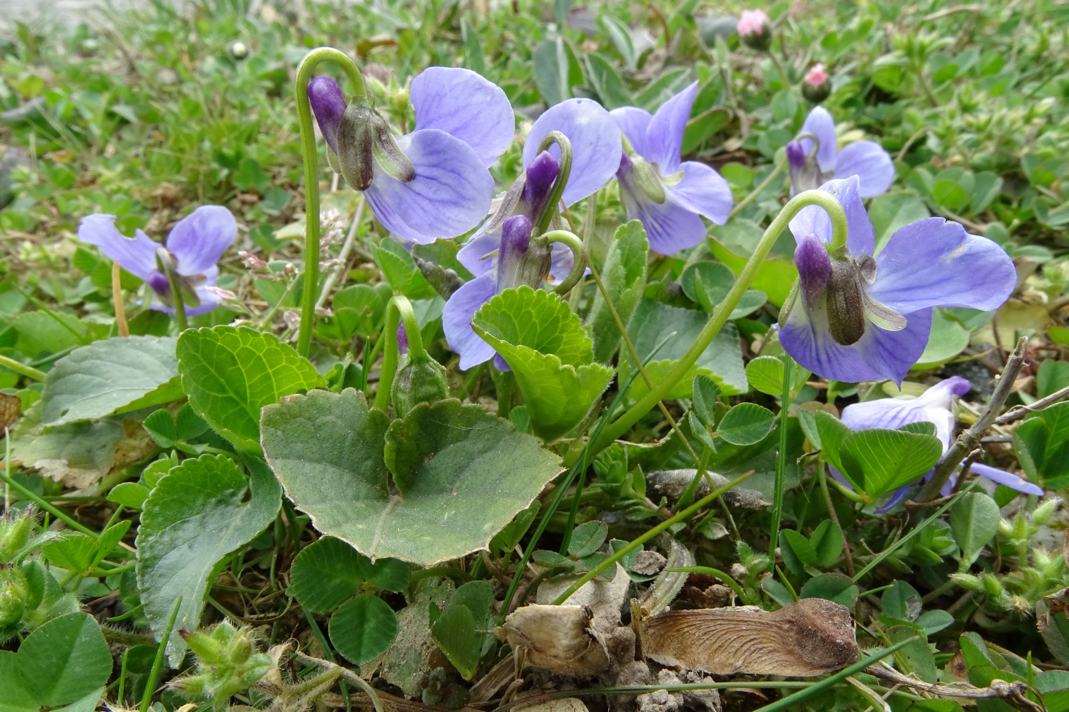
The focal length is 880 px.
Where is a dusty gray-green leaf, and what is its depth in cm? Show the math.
Location: (422, 464)
Opposite edges: (264, 451), (538, 492)
Apparent size = √((538 − 264)² + (492 − 451)²) = 277 px
Real size ≈ 2.5 cm
Depth = focal length × real size / apparent size = 880 × 2.5 / 277 = 7.9 cm
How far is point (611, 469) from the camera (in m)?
0.092
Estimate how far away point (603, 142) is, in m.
0.086
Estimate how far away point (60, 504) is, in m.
0.107
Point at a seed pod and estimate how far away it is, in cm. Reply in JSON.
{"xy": [417, 384], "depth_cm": 8.4}
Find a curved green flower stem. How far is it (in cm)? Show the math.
Location: (314, 179)
Opposite edges: (304, 355), (323, 47)
Apparent size = √((323 − 304)² + (355 − 47)²) = 309 px
Real size ≈ 2.9 cm
Depth = focal length × real size / apparent size = 880 × 2.9 / 309 = 8.3 cm
